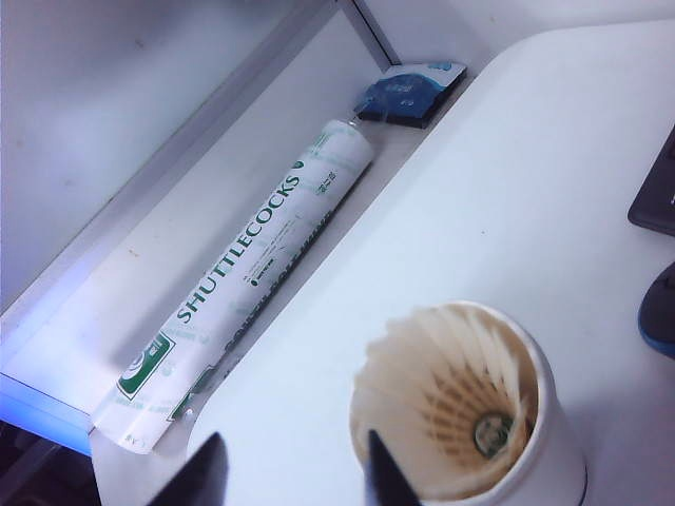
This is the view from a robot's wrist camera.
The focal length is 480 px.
If you walked around to the far side and faced the camera, would the shuttlecock tube located at x=253, y=274 be on your right or left relative to the cup located at x=554, y=439?
a) right
b) left
Answer:
a
When listing objects in order starting from the image's left edge, does the cup located at x=554, y=439 come before or after the gripper?
a) before
b) after
Answer:
b
To back off from the shuttlecock tube located at x=253, y=274, should the gripper head left or right in the camera's view?
a) right
b) left
Answer:
a
If a sonar at the camera pinged, whose echo would come back first, the shuttlecock tube located at x=253, y=274 or the cup located at x=554, y=439?
a) the cup
b) the shuttlecock tube
Answer:
a
A robot reported the shuttlecock tube located at x=253, y=274 as the more distant object compared with the cup located at x=554, y=439. Was that report accurate?
a) yes
b) no
Answer:
a
